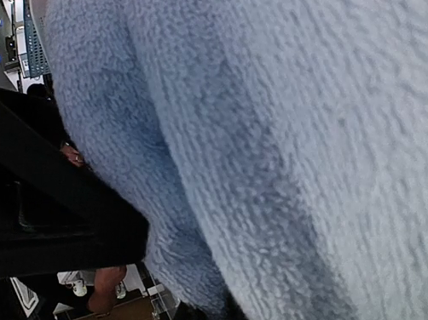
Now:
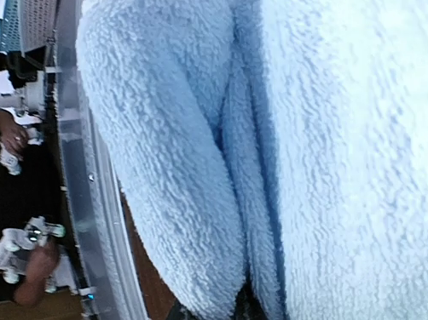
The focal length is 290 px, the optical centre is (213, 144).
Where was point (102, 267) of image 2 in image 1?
hidden
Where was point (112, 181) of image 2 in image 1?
hidden
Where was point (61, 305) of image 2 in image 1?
[140, 311]
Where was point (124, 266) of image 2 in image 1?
hidden
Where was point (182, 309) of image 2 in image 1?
on the gripper
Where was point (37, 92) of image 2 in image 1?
hidden
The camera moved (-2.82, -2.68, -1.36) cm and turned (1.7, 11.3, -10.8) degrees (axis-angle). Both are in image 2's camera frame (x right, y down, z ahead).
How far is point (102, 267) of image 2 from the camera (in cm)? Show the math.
Match in image 1: hidden, so can't triangulate
Estimated depth ~ 37.8 cm
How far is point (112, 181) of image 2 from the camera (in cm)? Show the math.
Match in image 1: hidden, so can't triangulate
Estimated depth ~ 25.5 cm
